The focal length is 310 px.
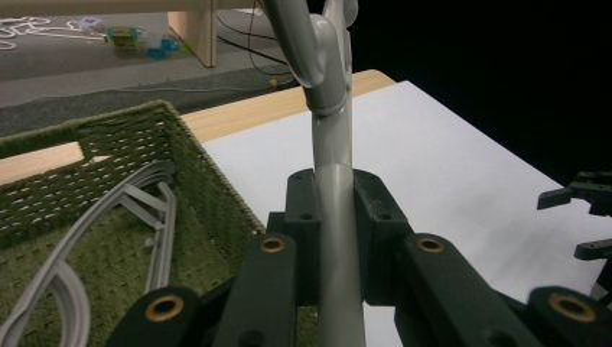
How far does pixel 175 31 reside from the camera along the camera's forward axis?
1.972m

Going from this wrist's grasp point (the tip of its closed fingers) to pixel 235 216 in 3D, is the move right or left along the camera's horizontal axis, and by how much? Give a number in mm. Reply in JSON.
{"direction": "left", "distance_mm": 73}

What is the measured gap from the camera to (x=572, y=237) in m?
0.509

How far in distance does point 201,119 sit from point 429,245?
0.530m

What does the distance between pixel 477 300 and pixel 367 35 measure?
59.96 inches

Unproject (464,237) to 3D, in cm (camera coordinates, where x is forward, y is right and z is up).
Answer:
(46.1, 23.4, -9.5)

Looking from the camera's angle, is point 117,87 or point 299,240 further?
point 117,87

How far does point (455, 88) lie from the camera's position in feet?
3.720

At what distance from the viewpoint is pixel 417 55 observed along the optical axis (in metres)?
1.232

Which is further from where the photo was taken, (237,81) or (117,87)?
(237,81)

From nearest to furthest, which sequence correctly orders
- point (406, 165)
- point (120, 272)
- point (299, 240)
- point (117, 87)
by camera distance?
point (299, 240), point (120, 272), point (406, 165), point (117, 87)

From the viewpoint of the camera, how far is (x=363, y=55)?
1.473m

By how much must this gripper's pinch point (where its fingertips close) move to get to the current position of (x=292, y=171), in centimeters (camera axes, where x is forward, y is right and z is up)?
(36.4, -3.1, 1.1)

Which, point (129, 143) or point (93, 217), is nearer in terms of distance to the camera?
point (93, 217)

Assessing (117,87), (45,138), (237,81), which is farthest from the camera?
(237,81)

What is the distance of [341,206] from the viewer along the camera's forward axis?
94 millimetres

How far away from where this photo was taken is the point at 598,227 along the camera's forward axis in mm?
541

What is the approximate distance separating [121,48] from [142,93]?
455 mm

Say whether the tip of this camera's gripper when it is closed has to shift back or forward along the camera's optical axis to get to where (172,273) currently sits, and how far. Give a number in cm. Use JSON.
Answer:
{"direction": "forward", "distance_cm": 21.5}

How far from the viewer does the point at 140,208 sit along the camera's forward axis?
1.129ft

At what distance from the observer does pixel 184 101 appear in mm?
1565

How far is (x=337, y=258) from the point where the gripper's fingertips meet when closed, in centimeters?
3.2

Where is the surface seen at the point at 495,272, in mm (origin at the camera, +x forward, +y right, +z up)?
(431, 263, -137)

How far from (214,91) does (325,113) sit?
1696 mm

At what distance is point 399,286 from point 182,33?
2.180 metres

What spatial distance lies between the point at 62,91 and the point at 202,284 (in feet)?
5.170

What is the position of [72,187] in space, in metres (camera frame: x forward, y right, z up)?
(0.329, -0.247, -0.014)
